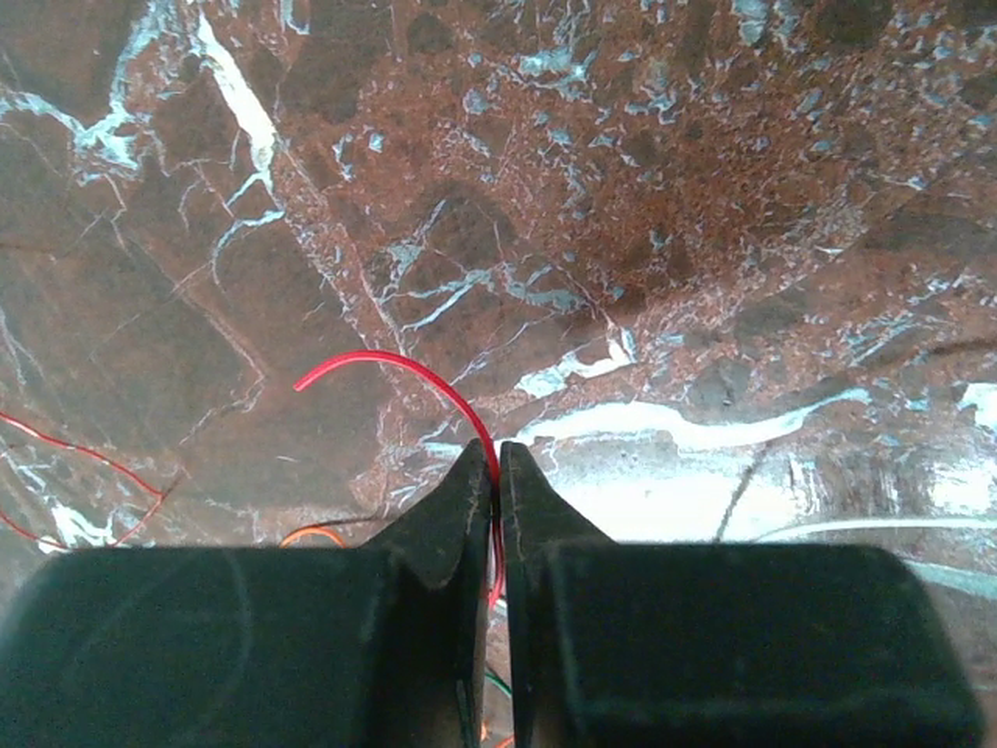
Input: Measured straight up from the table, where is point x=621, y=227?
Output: Its height is 0.0 inches.
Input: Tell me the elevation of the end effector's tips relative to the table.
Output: The drop is 1.2 inches.
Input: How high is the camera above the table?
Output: It's 5.5 inches up.
